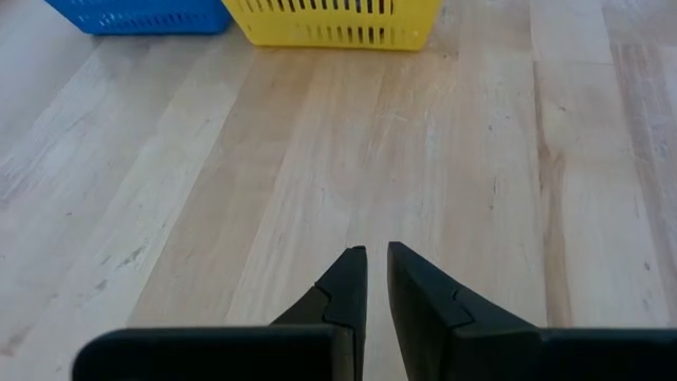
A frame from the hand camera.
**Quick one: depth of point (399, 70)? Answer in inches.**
It's about 9.0 in away.

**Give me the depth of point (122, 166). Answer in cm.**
Estimated at 21.1 cm.

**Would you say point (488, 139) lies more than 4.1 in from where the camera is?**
Yes

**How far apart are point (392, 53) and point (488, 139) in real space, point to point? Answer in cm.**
roughly 9.2 cm

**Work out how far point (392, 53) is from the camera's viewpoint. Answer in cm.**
Its depth is about 23.6 cm.

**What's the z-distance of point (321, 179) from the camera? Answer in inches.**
About 7.6 in from the camera.

